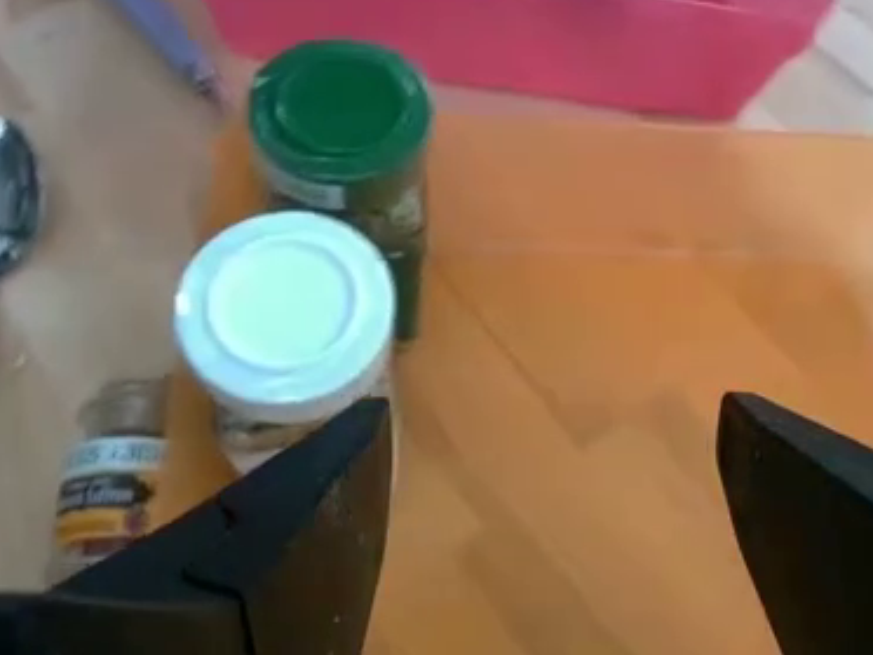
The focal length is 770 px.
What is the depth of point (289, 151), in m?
0.176
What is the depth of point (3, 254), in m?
0.262
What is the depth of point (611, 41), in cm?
29.9
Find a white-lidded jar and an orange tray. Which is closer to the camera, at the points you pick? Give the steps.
White-lidded jar: at (287, 327), depth ≈ 15.5 cm
Orange tray: at (738, 358), depth ≈ 28.9 cm
Compare the depths: 15.5 < 28.9
Closer to the camera: white-lidded jar
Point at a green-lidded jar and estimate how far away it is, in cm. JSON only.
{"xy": [339, 144], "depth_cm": 17.8}
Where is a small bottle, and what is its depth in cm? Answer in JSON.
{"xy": [104, 496], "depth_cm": 20.0}
